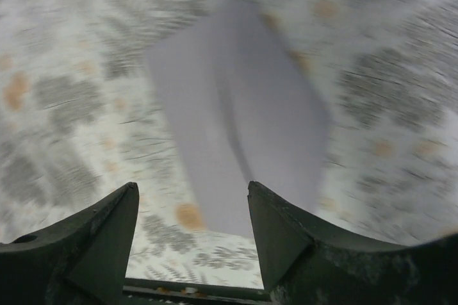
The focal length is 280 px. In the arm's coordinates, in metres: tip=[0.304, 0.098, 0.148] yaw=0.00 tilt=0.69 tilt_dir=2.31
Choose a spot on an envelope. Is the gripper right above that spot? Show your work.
Envelope: at (246, 114)
Spot straight below the gripper: (263, 125)
Error right in the image: about -0.017 m
Error up in the image: about 0.009 m
Image right, in the arm's axes = (cos(yaw), sin(yaw)) = (cos(0.00), sin(0.00)) = (1.000, 0.000)
Image up, in the arm's axes = (-sin(yaw), cos(yaw)) = (0.000, 1.000)
Move = error right * image right + error up * image up = -0.017 * (1.000, 0.000) + 0.009 * (0.000, 1.000) = (-0.017, 0.009) m
New position = tip + move = (0.304, 0.098) + (-0.017, 0.009) = (0.287, 0.107) m
Distance to move = sqrt((-0.017)^2 + 0.009^2) = 0.019 m
Lined up (within 0.02 m)? 0.019 < 0.02, so yes
